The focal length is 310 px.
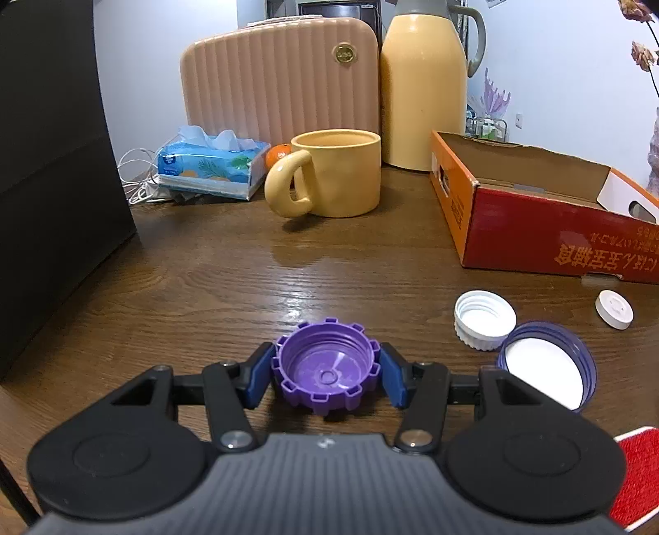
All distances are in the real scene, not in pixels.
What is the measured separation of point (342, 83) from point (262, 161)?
160mm

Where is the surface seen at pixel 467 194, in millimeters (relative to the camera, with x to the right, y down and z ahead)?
(108, -62, 216)

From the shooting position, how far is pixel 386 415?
143 millimetres

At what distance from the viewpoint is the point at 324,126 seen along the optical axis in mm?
416

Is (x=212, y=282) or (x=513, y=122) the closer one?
(x=212, y=282)

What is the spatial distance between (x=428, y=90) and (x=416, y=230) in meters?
0.24

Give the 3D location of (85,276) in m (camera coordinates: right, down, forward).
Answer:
(-0.259, 0.002, 0.255)

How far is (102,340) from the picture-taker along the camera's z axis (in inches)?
7.41

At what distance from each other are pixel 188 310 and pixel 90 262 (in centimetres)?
16.3

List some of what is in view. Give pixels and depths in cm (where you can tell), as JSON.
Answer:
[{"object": "small white round cap", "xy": [613, 309]}, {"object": "white ribbed cap", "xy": [484, 320], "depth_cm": 17.3}, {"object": "white liner", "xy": [545, 375], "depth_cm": 14.4}, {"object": "purple notched plastic cap", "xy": [325, 367], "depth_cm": 15.1}, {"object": "dark wooden table", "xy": [231, 280], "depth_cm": 24.3}]

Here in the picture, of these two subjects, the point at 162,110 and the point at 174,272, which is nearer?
the point at 174,272

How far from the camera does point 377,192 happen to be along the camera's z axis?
12.86 inches

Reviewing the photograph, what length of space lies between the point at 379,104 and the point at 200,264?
347mm

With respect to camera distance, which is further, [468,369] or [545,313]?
[545,313]

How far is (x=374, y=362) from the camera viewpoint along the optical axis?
5.50 inches

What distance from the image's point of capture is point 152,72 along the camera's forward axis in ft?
6.92

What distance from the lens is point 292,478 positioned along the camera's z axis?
0.157ft

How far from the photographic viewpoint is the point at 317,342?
160 mm
